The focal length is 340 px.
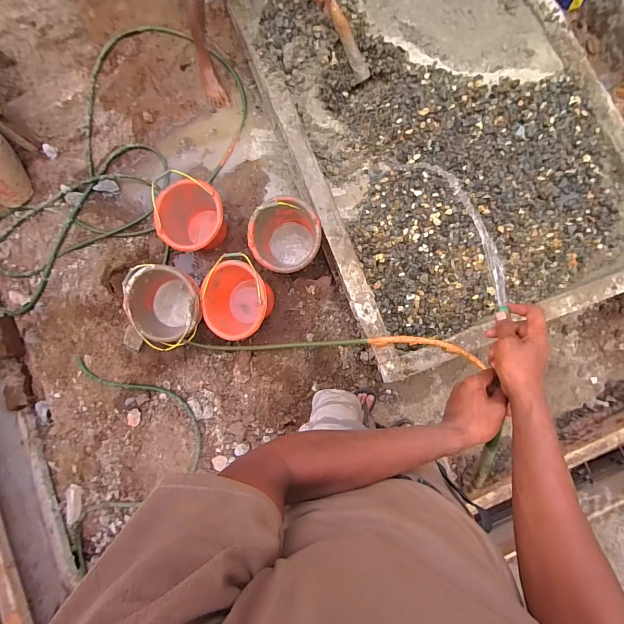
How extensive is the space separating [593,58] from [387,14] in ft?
4.217

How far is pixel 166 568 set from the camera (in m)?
0.188

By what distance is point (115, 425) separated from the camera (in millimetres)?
1613

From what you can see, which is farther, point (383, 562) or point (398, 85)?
point (398, 85)

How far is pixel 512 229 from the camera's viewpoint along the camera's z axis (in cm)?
131.0

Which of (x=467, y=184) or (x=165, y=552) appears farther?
(x=467, y=184)

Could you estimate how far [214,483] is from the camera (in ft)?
0.923

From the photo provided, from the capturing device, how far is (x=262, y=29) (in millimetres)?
1473

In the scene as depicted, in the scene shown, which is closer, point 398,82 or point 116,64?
point 398,82

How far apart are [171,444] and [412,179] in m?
1.534

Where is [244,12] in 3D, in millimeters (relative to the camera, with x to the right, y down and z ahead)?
(-299, -1325, 1527)

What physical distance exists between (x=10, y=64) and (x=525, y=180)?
2.570m

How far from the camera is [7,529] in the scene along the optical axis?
5.217 ft

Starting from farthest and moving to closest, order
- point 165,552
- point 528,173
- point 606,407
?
1. point 606,407
2. point 528,173
3. point 165,552

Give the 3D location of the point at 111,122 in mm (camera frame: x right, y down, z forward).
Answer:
(-1005, -948, 1727)

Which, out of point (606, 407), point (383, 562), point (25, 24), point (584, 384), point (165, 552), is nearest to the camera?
point (165, 552)

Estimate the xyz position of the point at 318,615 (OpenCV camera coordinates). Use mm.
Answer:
(4, 164, 178)

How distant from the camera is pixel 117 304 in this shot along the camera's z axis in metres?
1.559

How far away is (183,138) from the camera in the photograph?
1.732m

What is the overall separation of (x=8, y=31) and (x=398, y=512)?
282.7 cm

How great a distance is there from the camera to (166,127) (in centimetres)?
174.5

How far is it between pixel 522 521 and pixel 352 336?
101.4cm

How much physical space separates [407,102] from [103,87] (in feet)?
5.091
